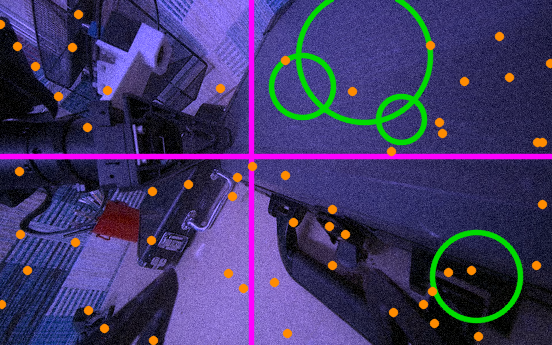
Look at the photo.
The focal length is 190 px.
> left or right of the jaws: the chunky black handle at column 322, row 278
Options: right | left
right
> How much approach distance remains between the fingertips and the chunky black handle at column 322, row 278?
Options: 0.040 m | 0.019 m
0.040 m
